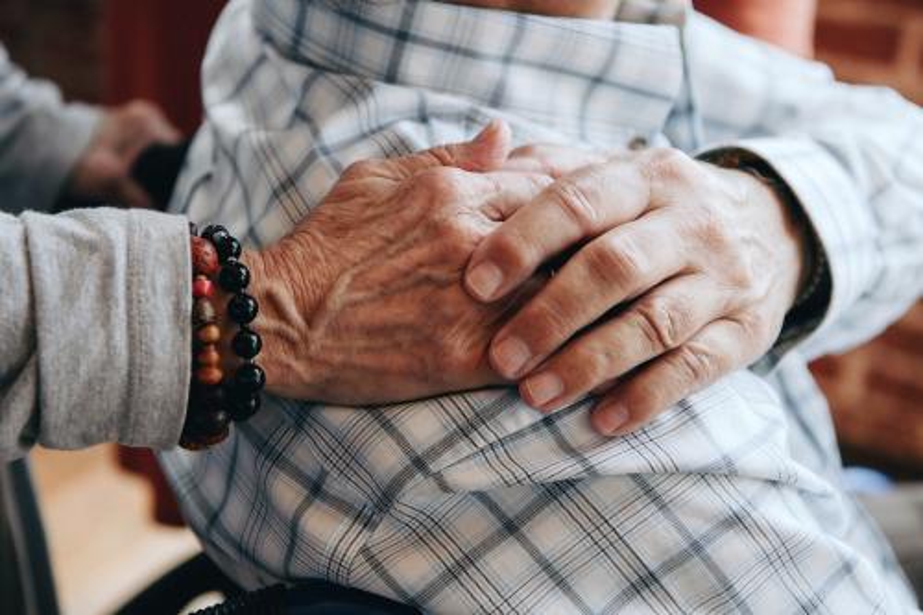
Prompt: in the picture how much farther away point (658,13) is than point (547,383)
A: 11.7 cm B: 2.7 cm C: 5.6 cm
Response: A

Prompt: in the picture how much farther away point (534,54) is than the beaded bracelet located at (207,337)
A: 16.2 cm B: 9.1 cm
Response: B

Prompt: Camera-to-point (477,518) range?
A: 26.6 cm B: 55.9 cm
Response: B

Prompt: Now find how far point (477,518) is from the beaded bracelet located at (207,337).
A: 6.5 cm B: 12.4 cm C: 3.4 cm
Response: B

